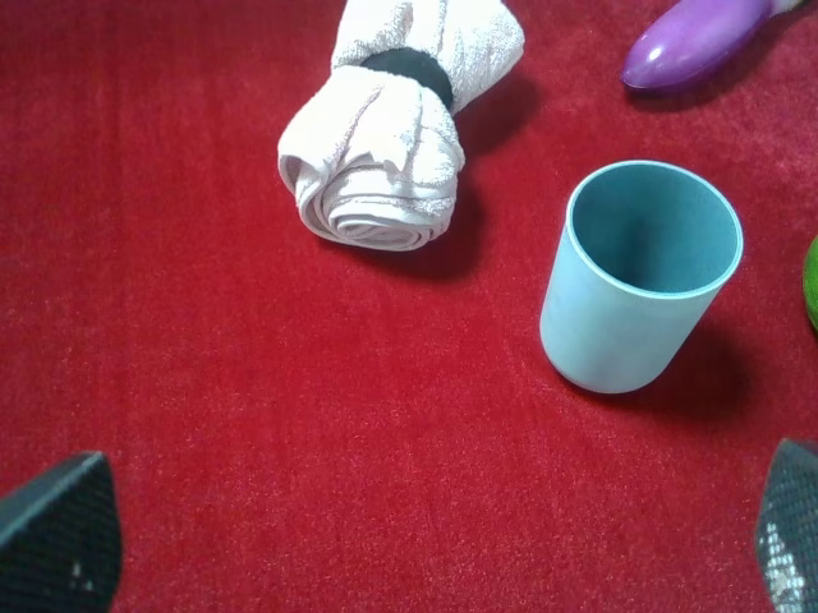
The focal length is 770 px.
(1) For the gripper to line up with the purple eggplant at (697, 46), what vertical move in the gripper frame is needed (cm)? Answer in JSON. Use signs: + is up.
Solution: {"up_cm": 3.7}
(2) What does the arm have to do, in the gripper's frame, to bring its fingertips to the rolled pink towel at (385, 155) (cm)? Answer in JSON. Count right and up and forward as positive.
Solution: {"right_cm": -1.6, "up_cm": 0.3, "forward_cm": 25.2}
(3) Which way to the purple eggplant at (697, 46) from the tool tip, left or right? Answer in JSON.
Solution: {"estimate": "right"}
